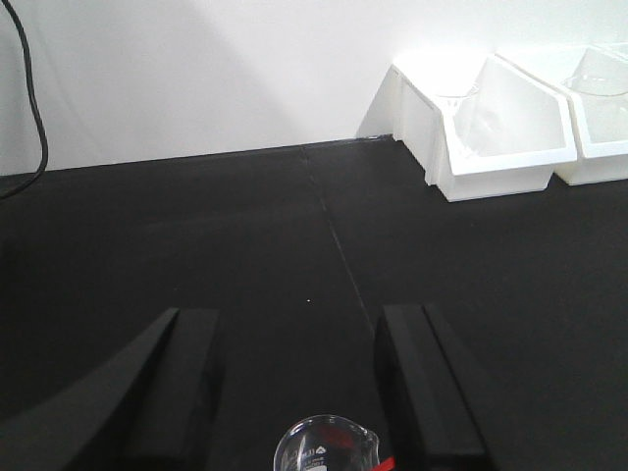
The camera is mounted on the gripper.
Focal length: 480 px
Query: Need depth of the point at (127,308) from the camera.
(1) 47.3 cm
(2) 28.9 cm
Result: 1
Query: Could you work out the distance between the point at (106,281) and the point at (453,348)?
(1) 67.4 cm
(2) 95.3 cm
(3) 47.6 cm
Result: 3
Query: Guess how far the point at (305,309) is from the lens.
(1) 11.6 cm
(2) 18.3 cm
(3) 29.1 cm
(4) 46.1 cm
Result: 4
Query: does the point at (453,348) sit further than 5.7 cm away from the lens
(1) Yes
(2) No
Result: 1
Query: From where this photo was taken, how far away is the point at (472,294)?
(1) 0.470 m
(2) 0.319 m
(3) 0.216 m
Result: 1
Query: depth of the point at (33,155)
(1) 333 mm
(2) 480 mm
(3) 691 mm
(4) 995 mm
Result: 3
